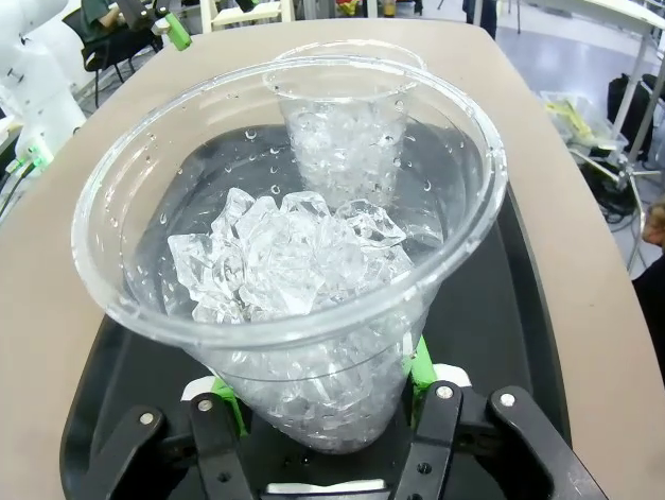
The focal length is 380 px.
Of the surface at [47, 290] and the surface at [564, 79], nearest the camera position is the surface at [47, 290].
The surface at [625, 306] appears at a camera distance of 0.209 meters.
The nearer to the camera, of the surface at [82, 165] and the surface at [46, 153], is the surface at [82, 165].
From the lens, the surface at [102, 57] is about 2.097 meters away.
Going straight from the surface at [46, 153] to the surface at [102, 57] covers 2.200 meters.
